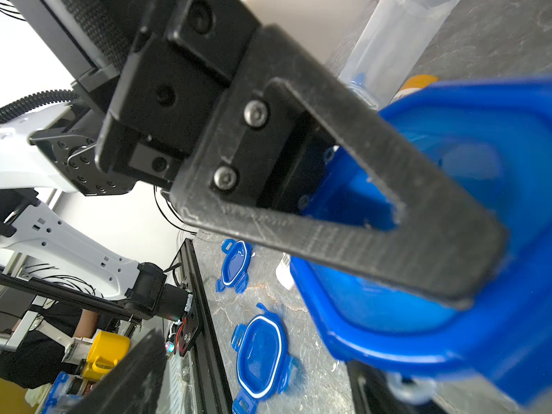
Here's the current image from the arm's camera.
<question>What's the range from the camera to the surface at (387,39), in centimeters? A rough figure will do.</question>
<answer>29 centimeters</answer>
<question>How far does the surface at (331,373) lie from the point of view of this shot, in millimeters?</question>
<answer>217 millimeters</answer>
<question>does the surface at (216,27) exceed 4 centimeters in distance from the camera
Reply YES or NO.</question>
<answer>YES</answer>
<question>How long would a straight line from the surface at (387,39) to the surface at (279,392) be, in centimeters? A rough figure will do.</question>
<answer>39 centimeters</answer>
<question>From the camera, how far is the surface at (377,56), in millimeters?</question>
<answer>293 millimeters</answer>
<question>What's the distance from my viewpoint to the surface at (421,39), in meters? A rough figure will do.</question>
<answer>0.30 meters</answer>
